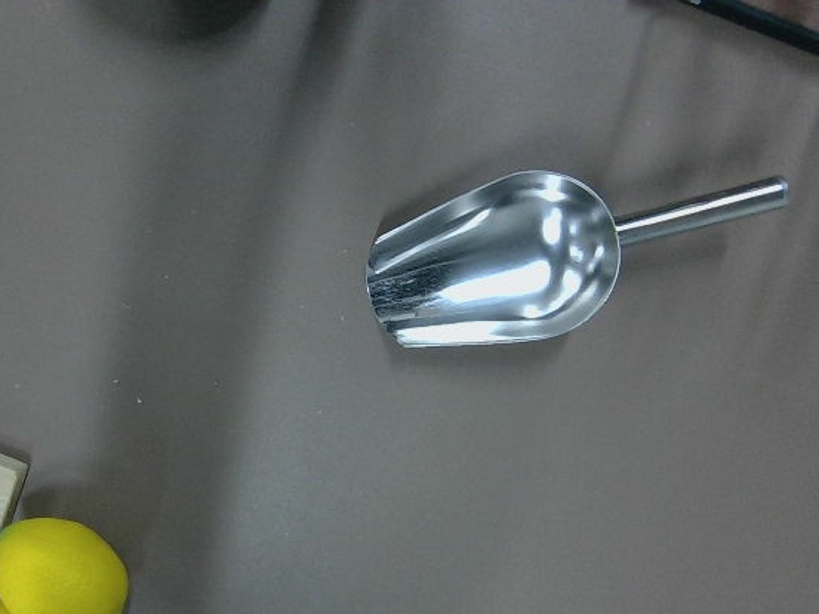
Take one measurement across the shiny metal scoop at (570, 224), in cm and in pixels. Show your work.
True span ≈ 8.2 cm
Opposite edges: (548, 172), (603, 301)
Apparent span = √((603 - 548)² + (301 - 172)²) = 140 px
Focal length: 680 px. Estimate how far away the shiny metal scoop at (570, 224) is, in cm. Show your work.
Depth = focal length · true span / apparent span = 680 · 8.2 / 140 = 39.8 cm
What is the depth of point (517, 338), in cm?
42.0
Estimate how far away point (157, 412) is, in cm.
45.0
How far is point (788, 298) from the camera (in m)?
0.442
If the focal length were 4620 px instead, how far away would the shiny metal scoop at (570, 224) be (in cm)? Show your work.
Depth = focal length · true span / apparent span = 4620 · 8.2 / 140 = 270.6 cm
